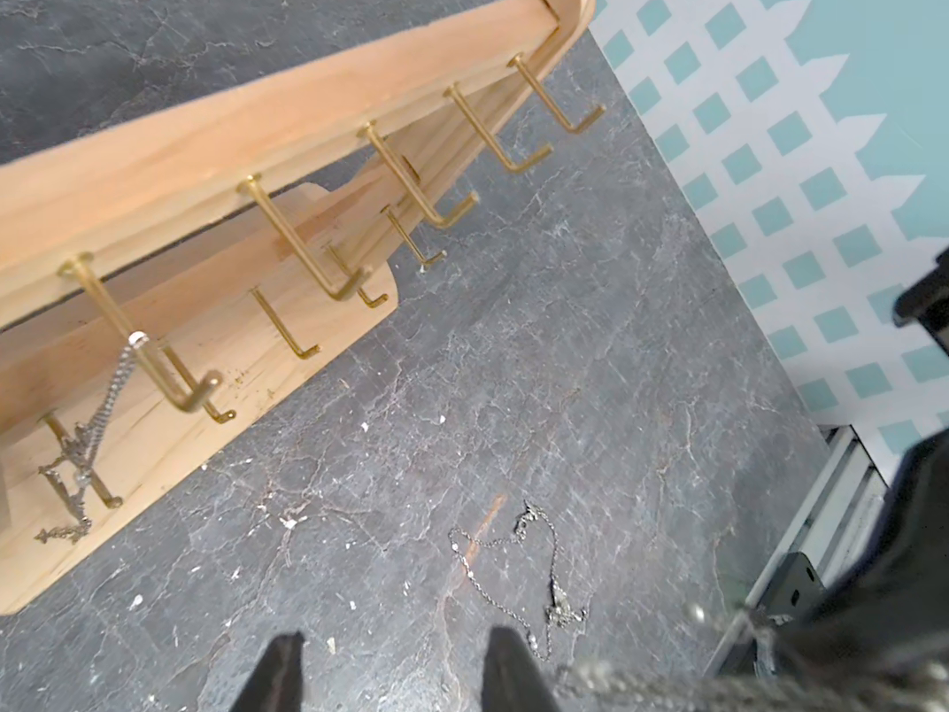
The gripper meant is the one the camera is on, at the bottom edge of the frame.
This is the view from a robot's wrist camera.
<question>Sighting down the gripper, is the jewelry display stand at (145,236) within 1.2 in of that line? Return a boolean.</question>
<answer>false</answer>
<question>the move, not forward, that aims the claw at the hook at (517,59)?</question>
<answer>right by 1.7 in, up by 3.0 in</answer>
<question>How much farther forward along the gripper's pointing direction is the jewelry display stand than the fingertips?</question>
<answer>1.9 in</answer>
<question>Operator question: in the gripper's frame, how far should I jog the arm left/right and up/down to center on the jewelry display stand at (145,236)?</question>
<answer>left by 1.9 in, up by 2.1 in</answer>
